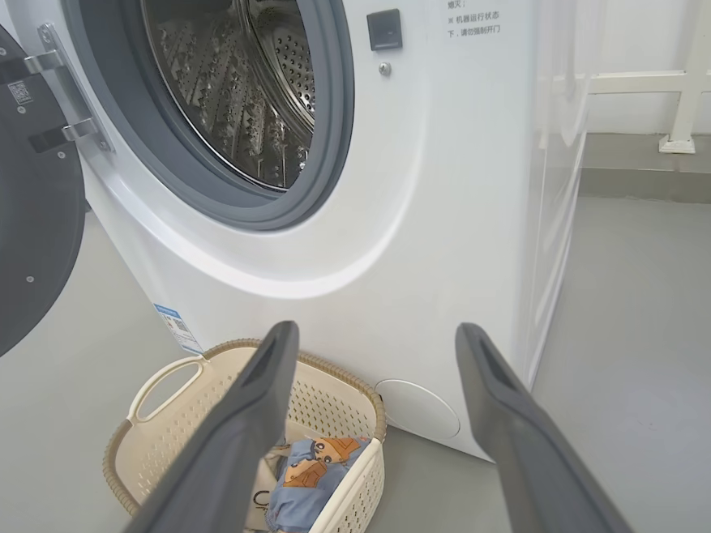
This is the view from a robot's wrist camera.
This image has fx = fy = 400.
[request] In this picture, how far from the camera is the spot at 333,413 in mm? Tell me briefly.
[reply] Close to 511 mm.
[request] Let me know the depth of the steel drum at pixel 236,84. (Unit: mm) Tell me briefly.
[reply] Close to 668 mm.
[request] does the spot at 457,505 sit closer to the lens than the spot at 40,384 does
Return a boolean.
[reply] true
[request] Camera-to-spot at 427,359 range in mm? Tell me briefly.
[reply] Close to 399 mm.
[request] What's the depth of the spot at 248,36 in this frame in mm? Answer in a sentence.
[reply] It's about 716 mm away.
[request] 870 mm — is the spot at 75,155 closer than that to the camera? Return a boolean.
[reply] true
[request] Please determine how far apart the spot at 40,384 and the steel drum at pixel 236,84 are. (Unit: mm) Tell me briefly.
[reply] About 688 mm, straight-line.
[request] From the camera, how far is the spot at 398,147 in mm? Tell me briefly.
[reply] Close to 307 mm.
